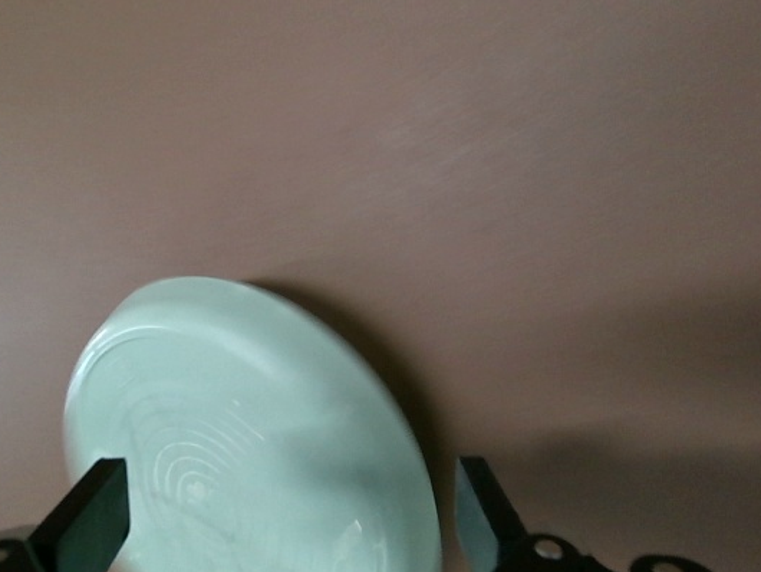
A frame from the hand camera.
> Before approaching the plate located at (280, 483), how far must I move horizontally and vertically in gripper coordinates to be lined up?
0.8 cm to the left and 3.0 cm down
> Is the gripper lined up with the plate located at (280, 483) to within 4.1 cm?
Yep
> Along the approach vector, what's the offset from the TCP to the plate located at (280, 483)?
~5.0 cm
